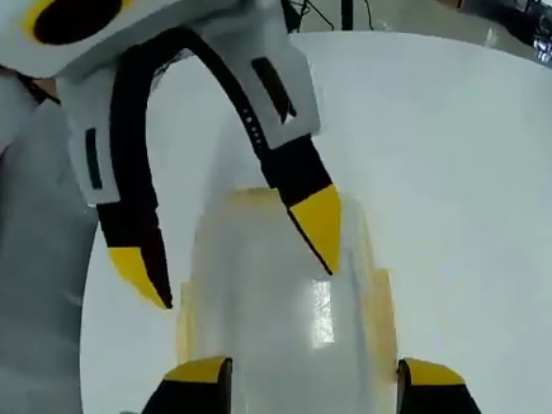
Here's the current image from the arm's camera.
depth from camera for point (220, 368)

~87 millimetres

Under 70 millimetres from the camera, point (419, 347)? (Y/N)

N

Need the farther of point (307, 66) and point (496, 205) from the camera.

point (496, 205)

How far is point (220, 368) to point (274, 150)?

~85 millimetres

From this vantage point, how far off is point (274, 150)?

~97 millimetres

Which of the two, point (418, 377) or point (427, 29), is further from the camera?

point (427, 29)

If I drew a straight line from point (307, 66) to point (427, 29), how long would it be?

~3079 millimetres

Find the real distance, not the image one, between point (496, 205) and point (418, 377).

~239 millimetres

